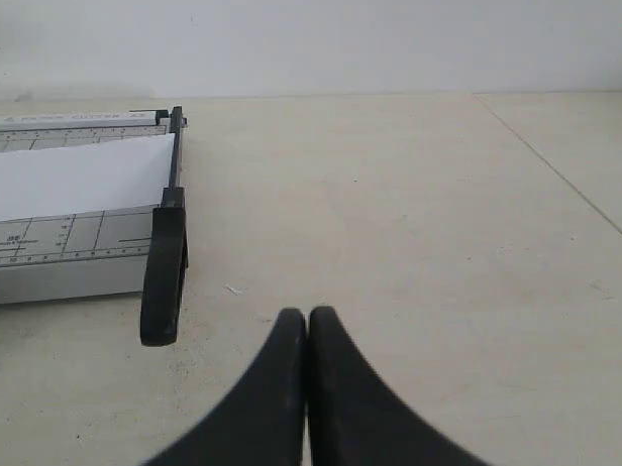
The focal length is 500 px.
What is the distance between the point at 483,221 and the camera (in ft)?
1.499

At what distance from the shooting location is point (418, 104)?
66.4 cm

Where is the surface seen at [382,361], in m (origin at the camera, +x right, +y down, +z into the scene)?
(0.047, 0.084, 0.332)

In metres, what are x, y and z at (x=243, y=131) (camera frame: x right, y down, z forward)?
(-0.079, -0.120, 0.583)

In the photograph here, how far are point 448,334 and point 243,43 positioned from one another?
0.450m

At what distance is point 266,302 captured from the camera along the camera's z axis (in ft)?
1.209

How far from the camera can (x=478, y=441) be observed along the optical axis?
29.2cm

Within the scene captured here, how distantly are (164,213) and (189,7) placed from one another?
36.6 centimetres

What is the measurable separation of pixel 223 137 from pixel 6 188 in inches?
9.08

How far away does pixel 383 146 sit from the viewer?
1.849 ft

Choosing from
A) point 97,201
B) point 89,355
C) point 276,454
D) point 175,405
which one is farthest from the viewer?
point 97,201

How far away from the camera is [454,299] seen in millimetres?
378

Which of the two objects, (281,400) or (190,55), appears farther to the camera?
(190,55)

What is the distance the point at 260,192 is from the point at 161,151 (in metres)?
0.099

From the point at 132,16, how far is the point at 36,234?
34.1 centimetres

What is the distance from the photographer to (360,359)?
9.1 centimetres

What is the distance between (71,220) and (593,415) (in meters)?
0.375

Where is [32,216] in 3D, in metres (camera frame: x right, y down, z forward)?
(-0.210, -0.013, 0.378)

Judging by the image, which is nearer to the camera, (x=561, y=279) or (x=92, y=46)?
(x=561, y=279)

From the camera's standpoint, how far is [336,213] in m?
0.458

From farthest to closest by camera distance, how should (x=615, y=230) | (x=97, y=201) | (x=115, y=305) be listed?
1. (x=615, y=230)
2. (x=97, y=201)
3. (x=115, y=305)

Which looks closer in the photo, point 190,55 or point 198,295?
point 198,295

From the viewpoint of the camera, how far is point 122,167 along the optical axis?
437 millimetres
